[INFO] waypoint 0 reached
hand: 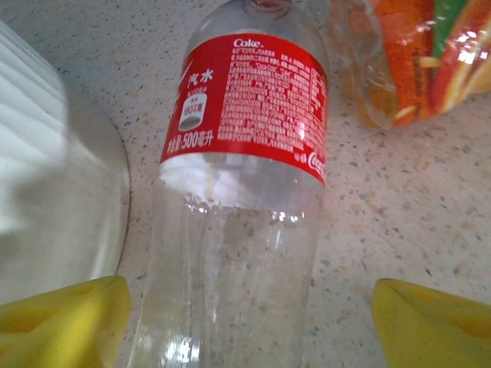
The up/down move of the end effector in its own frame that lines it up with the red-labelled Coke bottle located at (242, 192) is 1.2 inches up.
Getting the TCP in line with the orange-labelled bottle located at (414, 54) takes 1.9 inches right and 2.6 inches up.
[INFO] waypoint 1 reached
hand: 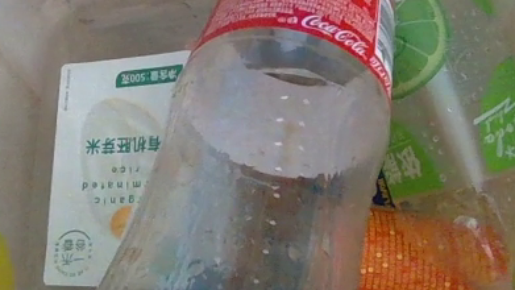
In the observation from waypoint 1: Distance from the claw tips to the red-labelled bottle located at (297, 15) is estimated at 2.9 inches.
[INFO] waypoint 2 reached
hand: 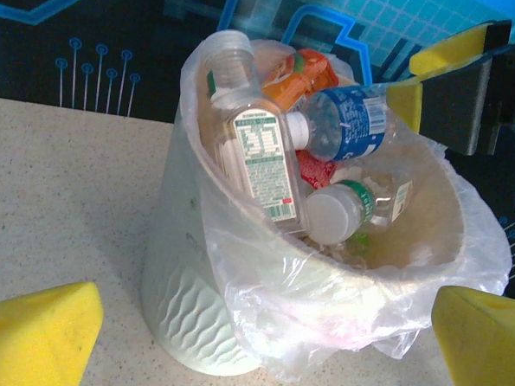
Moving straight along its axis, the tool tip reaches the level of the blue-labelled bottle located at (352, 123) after 7.5 inches.
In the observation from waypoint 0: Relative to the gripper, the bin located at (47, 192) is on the left.
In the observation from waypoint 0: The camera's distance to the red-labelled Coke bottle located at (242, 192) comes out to 3.4 inches.
